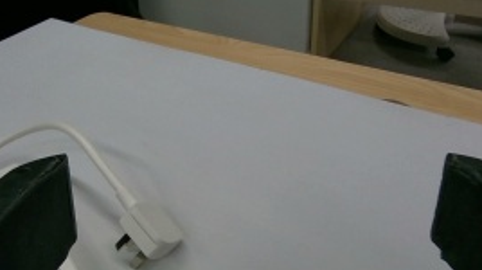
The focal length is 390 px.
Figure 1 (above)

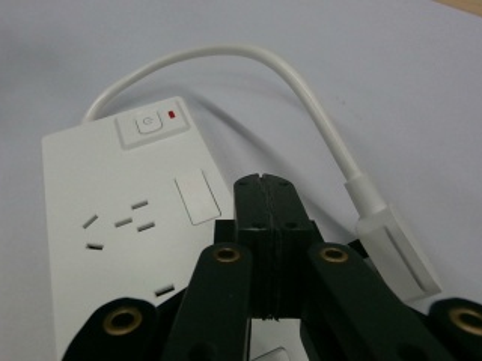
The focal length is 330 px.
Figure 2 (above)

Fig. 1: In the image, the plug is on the left.
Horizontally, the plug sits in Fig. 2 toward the right.
